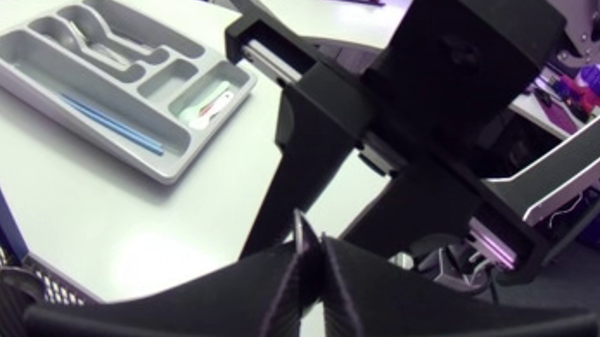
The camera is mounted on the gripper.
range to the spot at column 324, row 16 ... 108.0 centimetres
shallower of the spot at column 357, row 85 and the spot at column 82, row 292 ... the spot at column 357, row 85
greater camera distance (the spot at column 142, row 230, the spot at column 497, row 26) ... the spot at column 142, row 230
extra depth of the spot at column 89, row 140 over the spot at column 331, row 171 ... 30.3 centimetres
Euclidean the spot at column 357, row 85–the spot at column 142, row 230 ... 32.4 centimetres
